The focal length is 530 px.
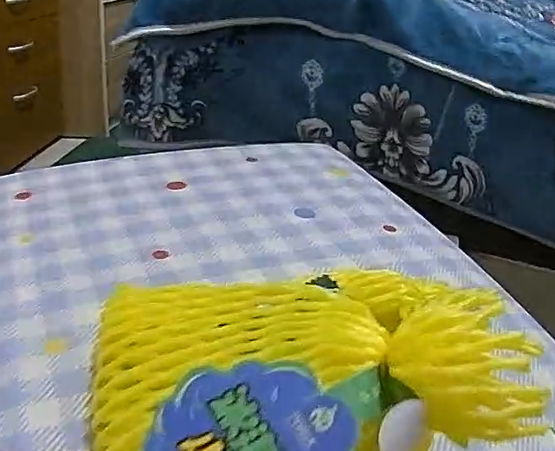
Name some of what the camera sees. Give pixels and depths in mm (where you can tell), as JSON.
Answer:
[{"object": "yellow foam net bag", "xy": [277, 438]}, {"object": "checked tablecloth", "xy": [18, 282], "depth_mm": 275}]

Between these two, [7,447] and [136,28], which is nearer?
[7,447]

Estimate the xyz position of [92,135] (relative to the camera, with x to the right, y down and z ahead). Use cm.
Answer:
(-58.5, -31.8, 166.2)

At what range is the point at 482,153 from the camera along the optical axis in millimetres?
585

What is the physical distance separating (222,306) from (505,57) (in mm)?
477

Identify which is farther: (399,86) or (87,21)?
(87,21)

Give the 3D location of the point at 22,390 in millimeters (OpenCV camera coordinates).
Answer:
(-111, 67, 205)

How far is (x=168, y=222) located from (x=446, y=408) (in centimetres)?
24.6

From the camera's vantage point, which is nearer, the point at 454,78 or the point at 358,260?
the point at 358,260

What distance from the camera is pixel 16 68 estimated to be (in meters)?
1.330

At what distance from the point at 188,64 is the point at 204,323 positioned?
1.578 feet

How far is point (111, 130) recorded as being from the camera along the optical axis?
5.542 feet

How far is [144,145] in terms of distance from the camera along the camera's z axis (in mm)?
645

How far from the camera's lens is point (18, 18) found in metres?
1.278

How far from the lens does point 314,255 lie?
32.8 centimetres

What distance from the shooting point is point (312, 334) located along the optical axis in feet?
0.551

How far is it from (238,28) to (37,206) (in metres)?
0.327

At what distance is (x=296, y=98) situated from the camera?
1.986 feet
